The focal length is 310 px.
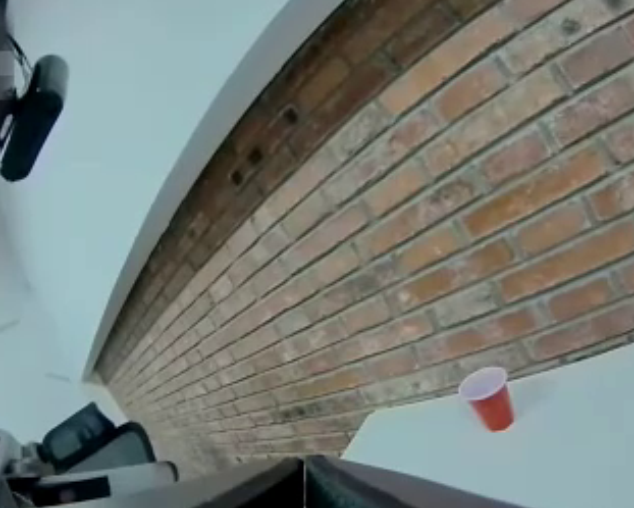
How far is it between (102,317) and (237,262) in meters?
0.823

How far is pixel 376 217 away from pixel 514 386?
0.394 meters

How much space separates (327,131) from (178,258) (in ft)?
2.073

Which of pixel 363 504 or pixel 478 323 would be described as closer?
pixel 363 504

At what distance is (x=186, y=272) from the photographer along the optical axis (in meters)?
0.931

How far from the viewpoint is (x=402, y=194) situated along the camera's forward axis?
0.530 m

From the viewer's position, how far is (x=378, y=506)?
62 mm

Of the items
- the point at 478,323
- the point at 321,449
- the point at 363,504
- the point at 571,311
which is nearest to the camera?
the point at 363,504

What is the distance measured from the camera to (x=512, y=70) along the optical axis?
15.44 inches

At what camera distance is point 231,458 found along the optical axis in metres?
1.169

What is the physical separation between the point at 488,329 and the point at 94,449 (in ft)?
4.829

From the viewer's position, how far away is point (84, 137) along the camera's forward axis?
776 millimetres

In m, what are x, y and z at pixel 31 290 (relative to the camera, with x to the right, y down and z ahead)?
(-2.385, 0.222, 1.989)

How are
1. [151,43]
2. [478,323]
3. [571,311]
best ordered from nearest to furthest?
[571,311], [478,323], [151,43]

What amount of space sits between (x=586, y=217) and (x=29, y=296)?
3.391m

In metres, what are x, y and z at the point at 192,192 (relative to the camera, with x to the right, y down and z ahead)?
(-0.339, -0.175, 0.814)

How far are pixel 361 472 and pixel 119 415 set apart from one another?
8.550ft

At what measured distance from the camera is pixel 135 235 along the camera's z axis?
764 mm

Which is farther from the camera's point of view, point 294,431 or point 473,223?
point 294,431

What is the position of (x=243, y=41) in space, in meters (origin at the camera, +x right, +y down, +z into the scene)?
(-0.112, -0.343, 0.448)

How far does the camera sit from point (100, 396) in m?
1.898

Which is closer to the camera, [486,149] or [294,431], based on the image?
[486,149]

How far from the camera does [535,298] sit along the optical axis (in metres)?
0.445
